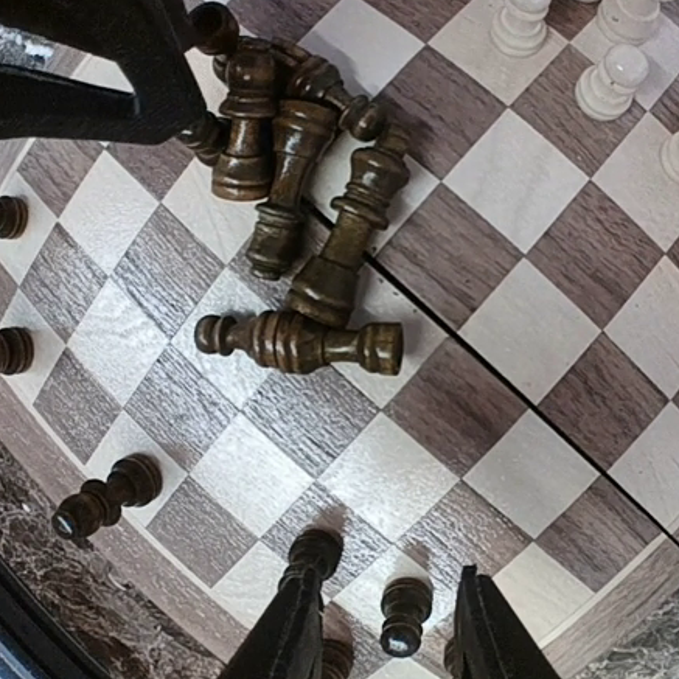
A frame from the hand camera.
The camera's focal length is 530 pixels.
Q: In your own frame, how far and which ways do you need to move to touch the dark pawn?
(A) right: 0 cm, down: 4 cm and forward: 3 cm
(B) right: 0 cm, up: 4 cm and forward: 3 cm
A: A
